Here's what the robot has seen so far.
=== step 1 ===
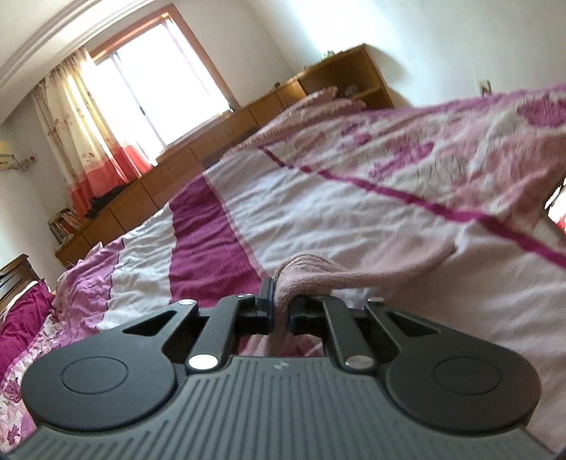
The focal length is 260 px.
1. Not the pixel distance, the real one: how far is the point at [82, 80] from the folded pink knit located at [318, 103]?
2.55 m
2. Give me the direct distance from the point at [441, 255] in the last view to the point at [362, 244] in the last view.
0.10 m
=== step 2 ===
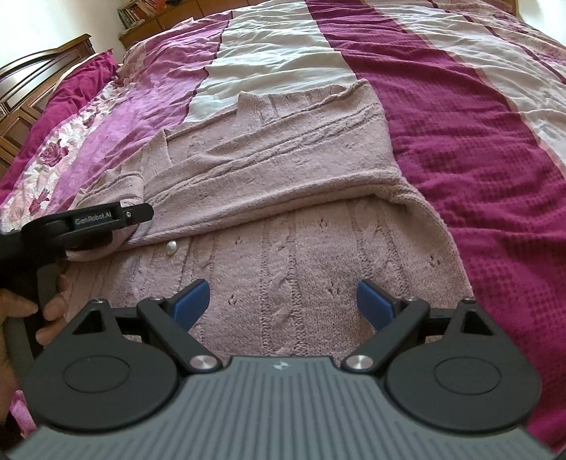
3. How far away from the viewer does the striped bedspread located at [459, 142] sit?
0.20 m
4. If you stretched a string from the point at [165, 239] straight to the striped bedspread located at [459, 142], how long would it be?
0.30 m
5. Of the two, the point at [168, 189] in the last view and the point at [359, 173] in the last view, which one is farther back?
the point at [168, 189] in the last view
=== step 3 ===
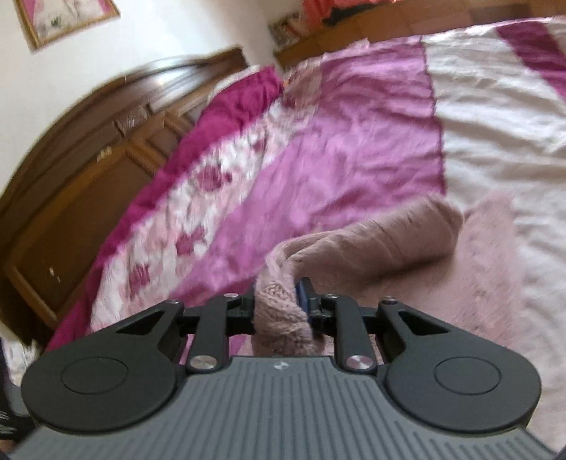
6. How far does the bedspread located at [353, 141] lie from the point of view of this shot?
0.53 m
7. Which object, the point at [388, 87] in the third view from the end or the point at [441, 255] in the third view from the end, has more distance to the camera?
the point at [388, 87] in the third view from the end
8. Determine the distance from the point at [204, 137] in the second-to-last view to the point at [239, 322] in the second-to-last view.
0.26 m
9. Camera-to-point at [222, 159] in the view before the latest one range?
0.27 m
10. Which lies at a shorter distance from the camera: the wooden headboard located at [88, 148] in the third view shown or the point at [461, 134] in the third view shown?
the point at [461, 134] in the third view shown
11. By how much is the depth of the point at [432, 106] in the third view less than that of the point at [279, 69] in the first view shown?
2.17 m
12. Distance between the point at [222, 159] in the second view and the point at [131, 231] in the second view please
0.12 m
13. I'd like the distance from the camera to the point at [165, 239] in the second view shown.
0.23 m
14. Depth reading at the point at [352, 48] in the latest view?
0.95 m
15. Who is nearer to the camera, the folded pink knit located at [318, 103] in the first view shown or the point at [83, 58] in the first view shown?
the folded pink knit located at [318, 103] in the first view shown
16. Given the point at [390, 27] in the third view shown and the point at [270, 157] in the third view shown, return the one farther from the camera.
the point at [390, 27] in the third view shown
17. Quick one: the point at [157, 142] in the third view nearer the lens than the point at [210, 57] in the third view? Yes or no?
yes
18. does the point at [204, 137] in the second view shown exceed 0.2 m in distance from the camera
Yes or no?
yes
